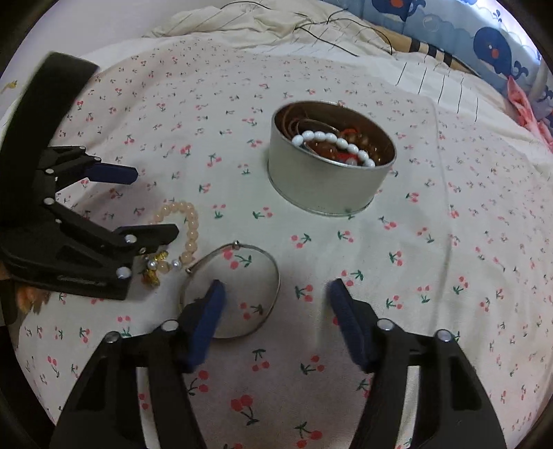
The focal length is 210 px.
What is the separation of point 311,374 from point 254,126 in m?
0.224

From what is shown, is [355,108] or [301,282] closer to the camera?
[301,282]

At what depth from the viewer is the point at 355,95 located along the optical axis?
264mm

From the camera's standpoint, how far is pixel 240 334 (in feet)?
0.362

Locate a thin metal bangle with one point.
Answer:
(274, 266)

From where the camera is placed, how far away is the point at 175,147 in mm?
196

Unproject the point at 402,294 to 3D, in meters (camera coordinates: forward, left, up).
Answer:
(0.116, -0.081, -0.041)

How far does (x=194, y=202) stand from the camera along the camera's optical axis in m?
0.158

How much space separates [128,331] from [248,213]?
118mm

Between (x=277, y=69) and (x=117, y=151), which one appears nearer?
(x=117, y=151)

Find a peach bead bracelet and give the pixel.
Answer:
[191,221]

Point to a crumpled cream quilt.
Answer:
(241, 24)

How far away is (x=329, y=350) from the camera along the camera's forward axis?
0.340 ft

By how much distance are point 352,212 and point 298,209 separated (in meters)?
0.041

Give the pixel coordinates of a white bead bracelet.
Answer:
(331, 137)

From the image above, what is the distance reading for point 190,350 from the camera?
0.063 metres

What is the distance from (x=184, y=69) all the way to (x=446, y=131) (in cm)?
50.6

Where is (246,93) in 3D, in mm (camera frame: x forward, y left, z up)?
(242, 41, 187)

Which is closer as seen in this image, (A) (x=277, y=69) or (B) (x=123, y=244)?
(B) (x=123, y=244)

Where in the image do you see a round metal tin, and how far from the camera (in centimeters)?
[321, 182], 13.1 centimeters

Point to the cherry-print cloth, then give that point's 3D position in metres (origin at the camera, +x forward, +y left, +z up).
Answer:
[431, 276], at (0.117, -0.107, -0.031)

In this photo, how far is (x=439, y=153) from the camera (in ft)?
0.630

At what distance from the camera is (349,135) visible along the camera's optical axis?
0.167 meters
